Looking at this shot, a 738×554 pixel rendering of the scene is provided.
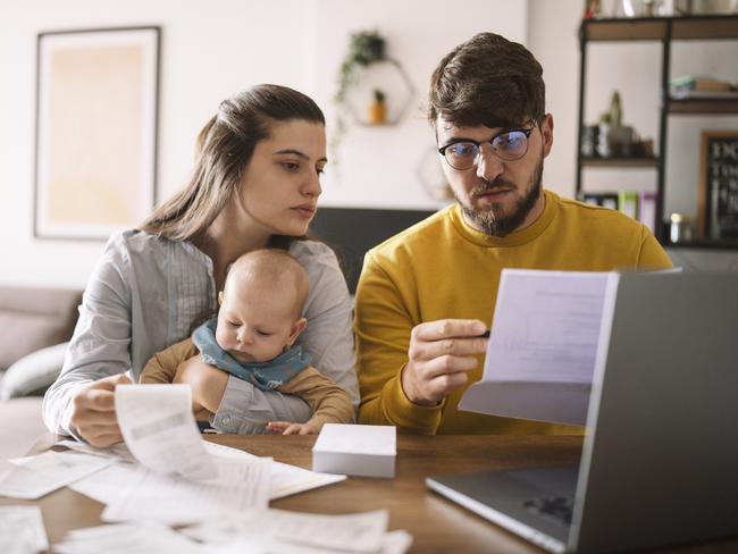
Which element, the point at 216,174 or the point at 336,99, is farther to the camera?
the point at 336,99

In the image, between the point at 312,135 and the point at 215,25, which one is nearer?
the point at 312,135

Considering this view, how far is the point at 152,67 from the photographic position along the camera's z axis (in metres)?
3.93

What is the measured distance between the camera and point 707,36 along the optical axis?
124 inches

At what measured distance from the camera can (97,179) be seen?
161 inches

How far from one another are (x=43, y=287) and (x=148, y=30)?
1.51 metres

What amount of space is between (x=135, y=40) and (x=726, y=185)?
10.2ft

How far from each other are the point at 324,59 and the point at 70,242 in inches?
72.8

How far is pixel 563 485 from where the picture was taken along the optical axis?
0.89 meters

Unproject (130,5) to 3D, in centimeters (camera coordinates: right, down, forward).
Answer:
(-132, -151, 396)

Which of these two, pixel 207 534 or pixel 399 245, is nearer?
pixel 207 534

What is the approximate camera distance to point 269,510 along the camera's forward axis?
80 cm

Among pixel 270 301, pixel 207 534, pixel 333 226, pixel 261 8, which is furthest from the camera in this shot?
pixel 261 8

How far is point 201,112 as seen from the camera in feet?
12.9

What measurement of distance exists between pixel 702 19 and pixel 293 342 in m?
2.43

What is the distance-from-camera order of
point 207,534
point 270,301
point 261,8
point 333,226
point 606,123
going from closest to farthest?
point 207,534
point 270,301
point 333,226
point 606,123
point 261,8

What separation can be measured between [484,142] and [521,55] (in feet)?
0.74

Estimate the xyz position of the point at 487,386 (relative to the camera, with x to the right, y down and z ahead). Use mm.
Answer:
(152, 140, 915)

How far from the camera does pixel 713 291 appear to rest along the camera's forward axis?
2.31 feet

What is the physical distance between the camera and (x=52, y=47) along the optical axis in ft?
13.4

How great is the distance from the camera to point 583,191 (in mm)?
3307

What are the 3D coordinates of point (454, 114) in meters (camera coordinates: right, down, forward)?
(0.17, -0.33, 1.45)

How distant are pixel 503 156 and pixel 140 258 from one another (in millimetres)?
769
